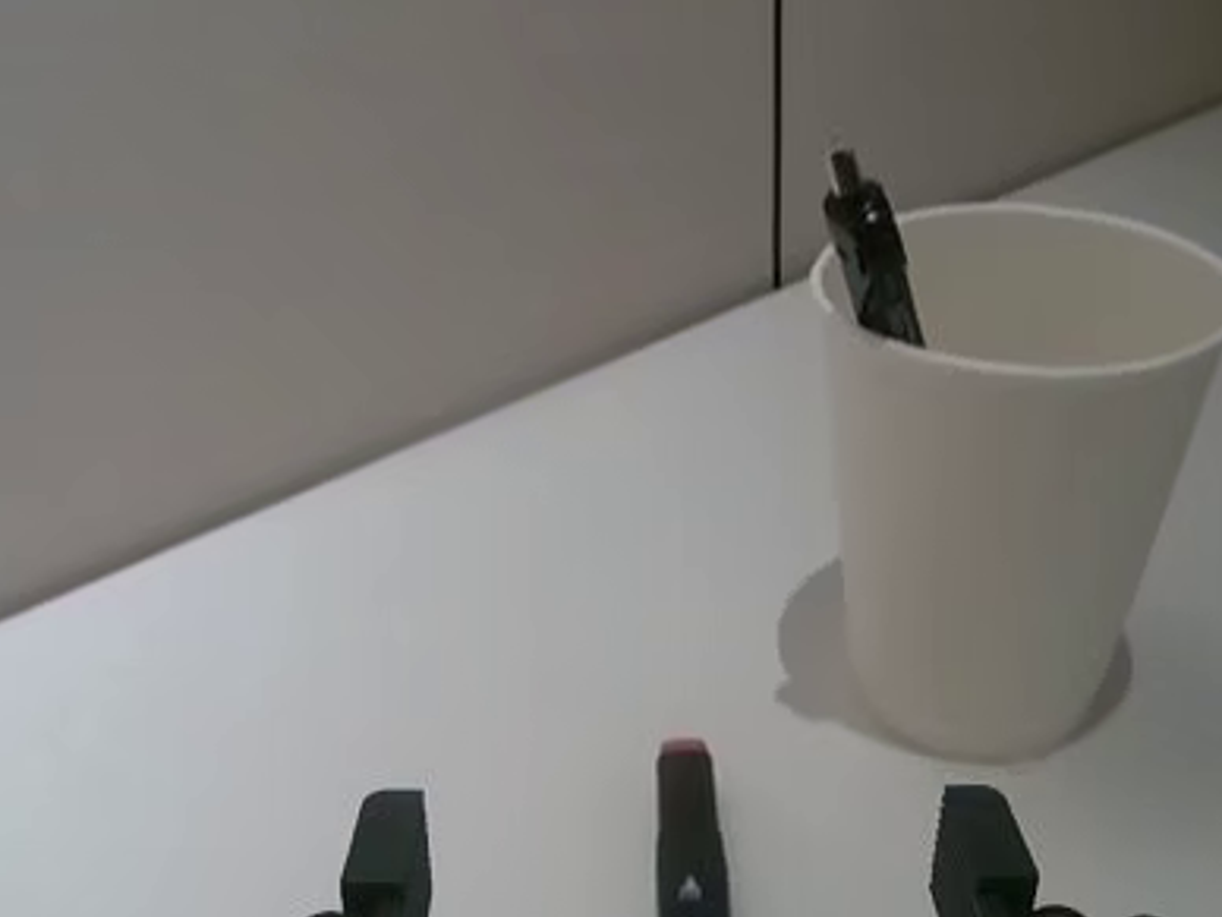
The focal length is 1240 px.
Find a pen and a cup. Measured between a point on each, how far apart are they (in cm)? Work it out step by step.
Pen: pixel (864, 228), depth ≈ 22.5 cm
Cup: pixel (1009, 449), depth ≈ 23.8 cm
Gap in the image plane ≈ 4.9 cm
Depth gap = 23.8 - 22.5 = 1.3 cm
Total distance = √(gap in the image plane² + depth gap²) = √(4.9² + 1.3²) = 5.1 cm
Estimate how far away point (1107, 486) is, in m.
0.246
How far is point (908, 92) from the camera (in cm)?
56.0
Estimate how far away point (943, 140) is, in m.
0.591
